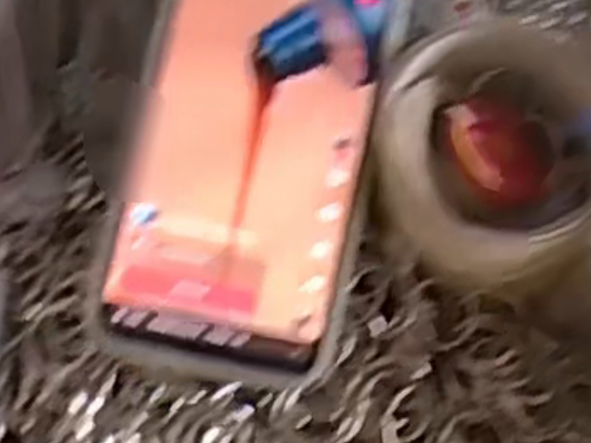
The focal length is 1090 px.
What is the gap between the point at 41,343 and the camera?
36.6 cm

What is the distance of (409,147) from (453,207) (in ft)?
0.082

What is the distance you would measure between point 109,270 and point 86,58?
0.265 feet

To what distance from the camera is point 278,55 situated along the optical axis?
14.24 inches

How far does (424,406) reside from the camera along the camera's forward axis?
373mm

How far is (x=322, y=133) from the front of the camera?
361 mm

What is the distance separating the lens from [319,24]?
36.4cm

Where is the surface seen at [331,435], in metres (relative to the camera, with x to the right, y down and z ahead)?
(0.012, 0.072, 0.368)

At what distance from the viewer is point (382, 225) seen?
0.375 m

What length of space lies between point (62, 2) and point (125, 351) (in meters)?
0.124

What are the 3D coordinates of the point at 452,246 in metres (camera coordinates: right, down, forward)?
(0.052, 0.008, 0.359)

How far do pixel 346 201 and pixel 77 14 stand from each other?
0.116m

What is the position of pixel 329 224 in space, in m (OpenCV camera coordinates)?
(0.011, 0.001, 0.357)

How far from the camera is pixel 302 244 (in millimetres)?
356

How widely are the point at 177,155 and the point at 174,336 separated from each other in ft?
0.190

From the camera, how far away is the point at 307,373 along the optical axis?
356 millimetres

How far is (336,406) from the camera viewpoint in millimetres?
369
